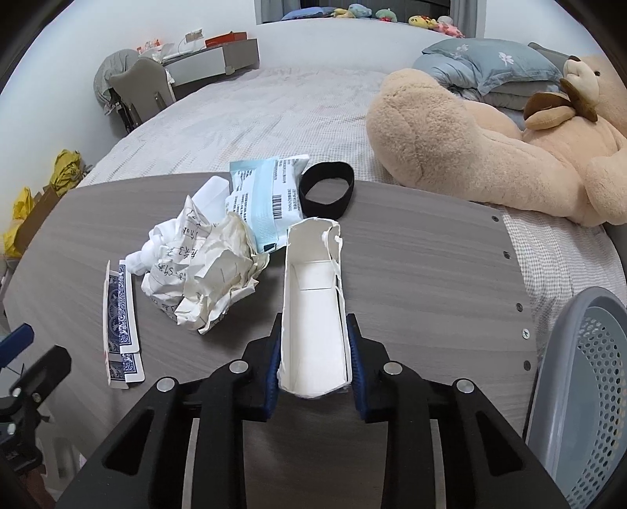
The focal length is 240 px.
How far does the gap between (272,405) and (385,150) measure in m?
0.318

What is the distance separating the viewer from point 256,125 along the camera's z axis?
54.3cm

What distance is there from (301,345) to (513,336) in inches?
5.79

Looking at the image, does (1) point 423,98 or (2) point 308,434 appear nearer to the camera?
(2) point 308,434

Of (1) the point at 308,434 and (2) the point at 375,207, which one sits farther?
(2) the point at 375,207

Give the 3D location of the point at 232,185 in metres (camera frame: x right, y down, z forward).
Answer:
(-0.068, -0.069, 0.184)

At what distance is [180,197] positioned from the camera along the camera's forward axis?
217 millimetres

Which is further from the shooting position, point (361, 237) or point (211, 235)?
point (361, 237)

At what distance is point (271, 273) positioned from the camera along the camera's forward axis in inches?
6.27

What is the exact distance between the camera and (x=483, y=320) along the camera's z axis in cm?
13.1

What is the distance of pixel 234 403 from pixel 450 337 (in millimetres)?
126

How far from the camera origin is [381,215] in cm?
18.7

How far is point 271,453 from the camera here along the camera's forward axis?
3.75 inches

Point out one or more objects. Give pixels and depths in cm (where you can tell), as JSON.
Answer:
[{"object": "blue-and-white packet", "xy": [267, 195], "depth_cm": 15.8}, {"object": "grey perforated basket", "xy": [580, 372]}, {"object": "big tan teddy bear", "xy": [470, 156], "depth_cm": 24.7}, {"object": "black band", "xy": [327, 192]}, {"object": "grey wooden table", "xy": [431, 282], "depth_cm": 15.0}]

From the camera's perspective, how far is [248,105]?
0.668 m

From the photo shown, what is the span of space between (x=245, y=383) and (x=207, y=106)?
1.029 m

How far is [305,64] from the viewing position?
115.8 cm

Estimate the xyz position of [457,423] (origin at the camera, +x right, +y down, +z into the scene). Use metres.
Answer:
(0.042, 0.046, 0.051)
